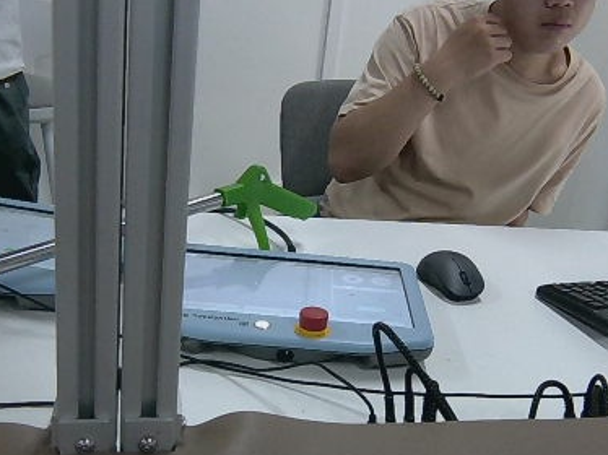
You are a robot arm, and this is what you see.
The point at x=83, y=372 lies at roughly 395 mm from the camera.
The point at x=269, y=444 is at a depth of 437 mm.
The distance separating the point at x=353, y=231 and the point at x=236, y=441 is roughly 723 mm.
